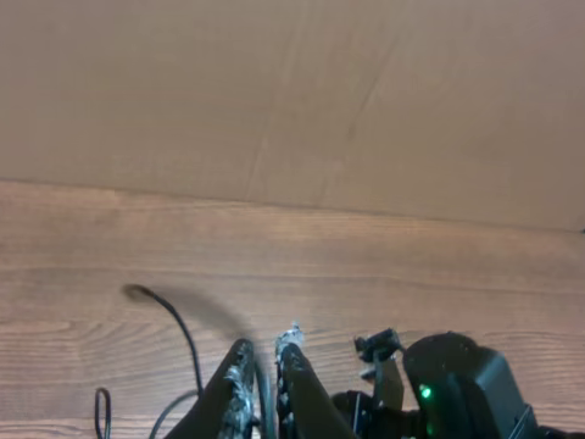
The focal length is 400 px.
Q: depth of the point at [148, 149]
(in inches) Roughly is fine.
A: 25
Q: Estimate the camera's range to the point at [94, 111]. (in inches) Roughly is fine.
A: 22
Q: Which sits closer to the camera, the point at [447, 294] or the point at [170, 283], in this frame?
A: point at [170, 283]
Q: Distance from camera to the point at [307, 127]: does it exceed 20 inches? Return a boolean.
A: True
